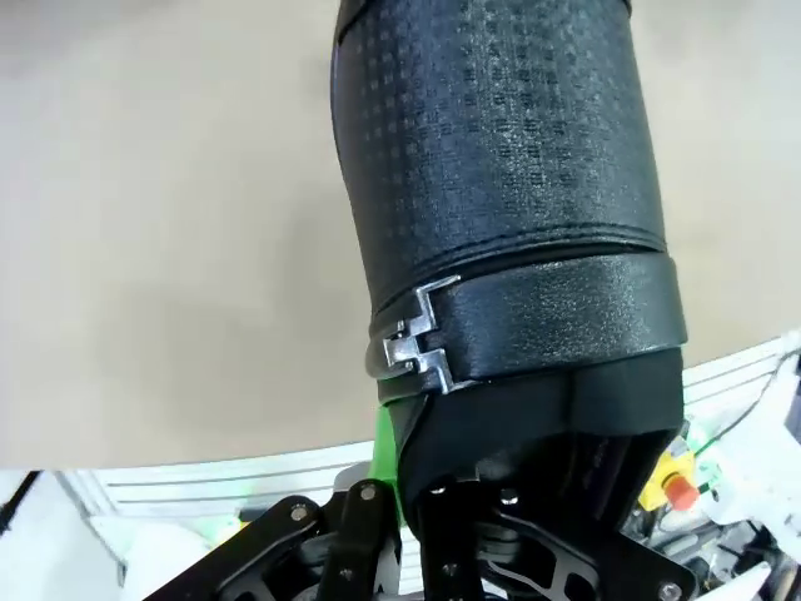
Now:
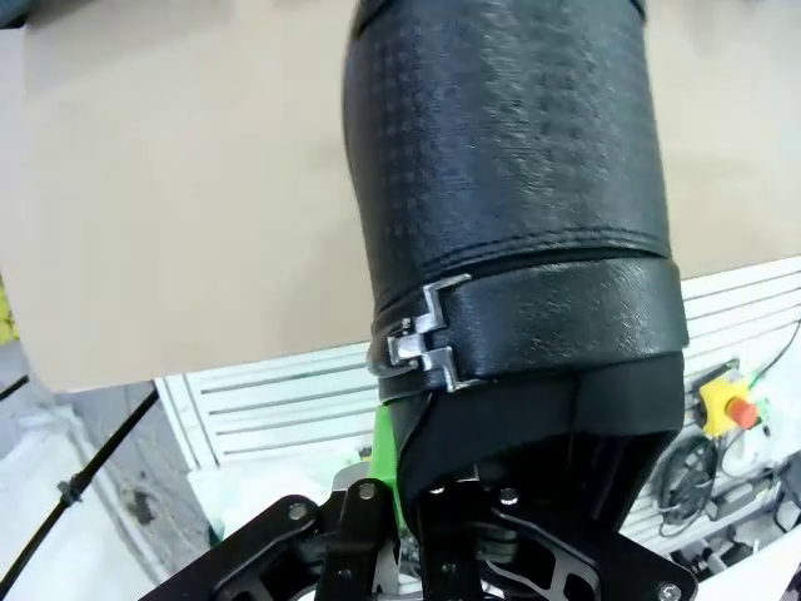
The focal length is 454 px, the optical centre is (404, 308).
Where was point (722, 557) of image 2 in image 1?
hidden
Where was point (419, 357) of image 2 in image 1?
moved
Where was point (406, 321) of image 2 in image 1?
moved
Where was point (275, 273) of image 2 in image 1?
[76, 398]
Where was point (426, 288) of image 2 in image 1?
moved
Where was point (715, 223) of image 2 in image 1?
hidden
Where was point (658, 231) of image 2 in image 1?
on the gripper
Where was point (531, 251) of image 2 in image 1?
moved
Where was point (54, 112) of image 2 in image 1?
out of view
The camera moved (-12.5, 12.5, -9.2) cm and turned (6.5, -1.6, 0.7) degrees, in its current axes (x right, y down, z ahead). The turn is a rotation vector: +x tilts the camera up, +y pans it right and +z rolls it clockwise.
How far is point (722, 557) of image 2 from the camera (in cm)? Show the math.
Same point in image 1: hidden, so can't triangulate
Estimated depth ≈ 101.5 cm
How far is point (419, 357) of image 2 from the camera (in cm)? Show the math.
Same point in image 1: it moved, so can't triangulate
Estimated depth ≈ 9.1 cm
